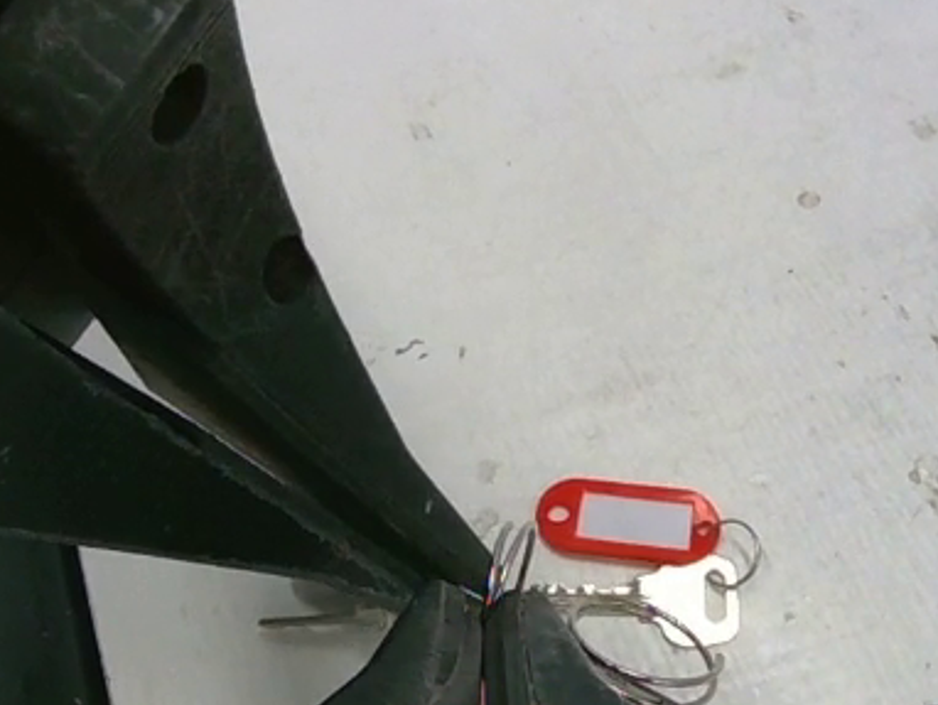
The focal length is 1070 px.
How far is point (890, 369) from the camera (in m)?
0.301
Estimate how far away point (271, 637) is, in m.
0.285
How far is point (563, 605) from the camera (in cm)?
28.1
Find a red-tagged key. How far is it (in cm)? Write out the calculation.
Location: (615, 519)
Edges: (536, 511), (717, 532)
Size in pixels = √((717 - 536)² + (532 - 511)²) = 182 px
Real size ≈ 4.8 cm
Depth = focal length × real size / size in pixels = 1070 × 4.8 / 182 = 28.2 cm
